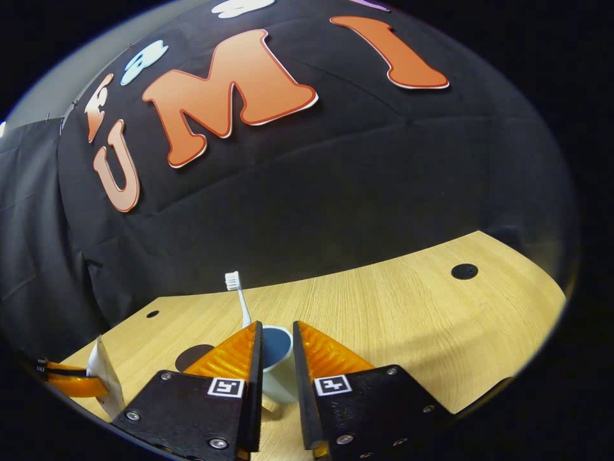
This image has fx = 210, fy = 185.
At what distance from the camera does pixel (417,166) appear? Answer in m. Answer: about 0.384m
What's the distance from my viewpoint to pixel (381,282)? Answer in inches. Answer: about 14.6in
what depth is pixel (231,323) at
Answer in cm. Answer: about 36.2cm
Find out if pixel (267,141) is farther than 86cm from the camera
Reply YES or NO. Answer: NO
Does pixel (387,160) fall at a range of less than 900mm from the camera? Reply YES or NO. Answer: YES
